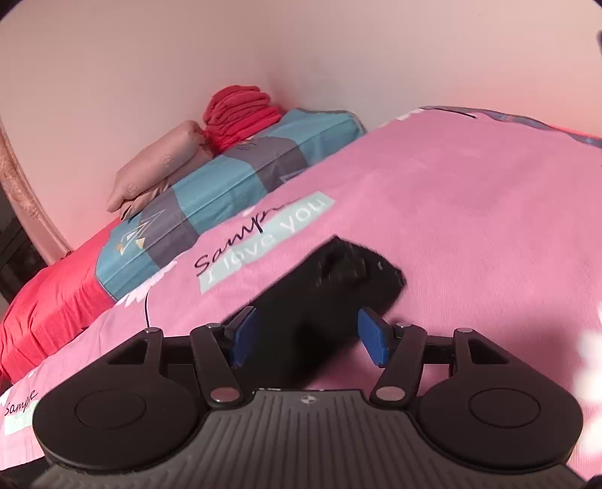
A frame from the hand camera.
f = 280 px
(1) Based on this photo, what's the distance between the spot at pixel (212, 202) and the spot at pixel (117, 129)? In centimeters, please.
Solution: 84cm
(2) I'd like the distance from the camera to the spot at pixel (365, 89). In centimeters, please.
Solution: 76cm
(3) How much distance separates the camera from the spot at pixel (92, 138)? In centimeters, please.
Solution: 102cm
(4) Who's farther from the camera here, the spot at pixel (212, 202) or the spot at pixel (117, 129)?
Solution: the spot at pixel (117, 129)
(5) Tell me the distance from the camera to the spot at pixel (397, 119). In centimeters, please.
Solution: 46cm
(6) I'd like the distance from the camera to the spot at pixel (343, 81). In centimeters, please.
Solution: 83cm
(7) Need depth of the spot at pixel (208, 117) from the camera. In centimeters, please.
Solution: 116cm
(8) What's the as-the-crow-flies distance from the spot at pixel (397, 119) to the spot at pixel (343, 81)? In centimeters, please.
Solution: 49cm
